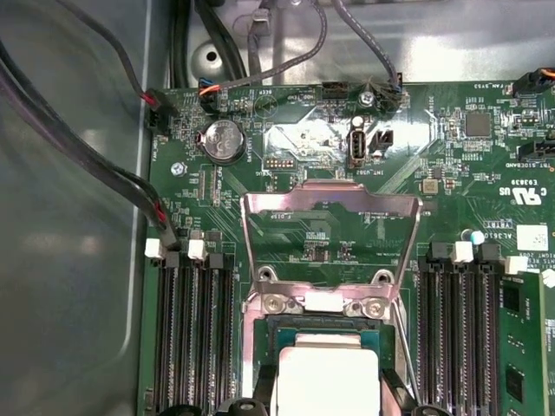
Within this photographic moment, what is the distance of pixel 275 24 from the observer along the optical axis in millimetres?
182

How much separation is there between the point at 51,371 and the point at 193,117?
4.96 inches

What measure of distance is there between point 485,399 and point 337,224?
0.105 metres

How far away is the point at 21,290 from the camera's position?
0.120m

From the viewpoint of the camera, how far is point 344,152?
0.168 m

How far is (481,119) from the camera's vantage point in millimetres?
164

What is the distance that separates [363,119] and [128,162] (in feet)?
0.391

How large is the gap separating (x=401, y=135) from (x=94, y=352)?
0.581 ft

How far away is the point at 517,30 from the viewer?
0.549 ft

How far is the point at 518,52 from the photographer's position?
0.167 meters

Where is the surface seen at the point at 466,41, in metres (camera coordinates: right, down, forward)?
(0.093, -0.085, 0.167)

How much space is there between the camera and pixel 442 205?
0.166 metres

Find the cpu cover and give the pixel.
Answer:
(329,202)

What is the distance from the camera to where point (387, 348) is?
16.7cm

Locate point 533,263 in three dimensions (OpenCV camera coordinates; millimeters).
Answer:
(123, 24, 164)
